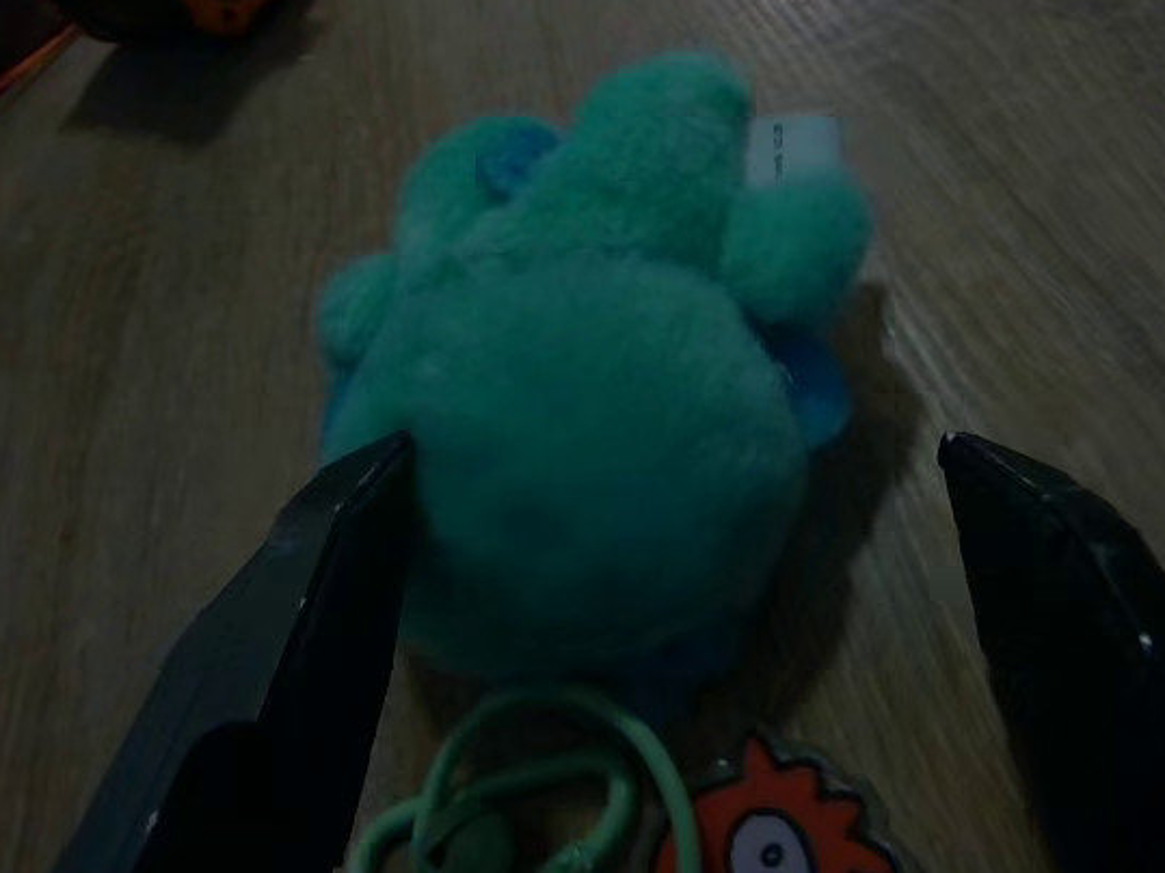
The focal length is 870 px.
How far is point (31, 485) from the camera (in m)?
0.216
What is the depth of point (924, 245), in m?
0.155
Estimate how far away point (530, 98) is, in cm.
22.9
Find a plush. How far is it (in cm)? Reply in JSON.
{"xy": [578, 305], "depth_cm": 10.5}
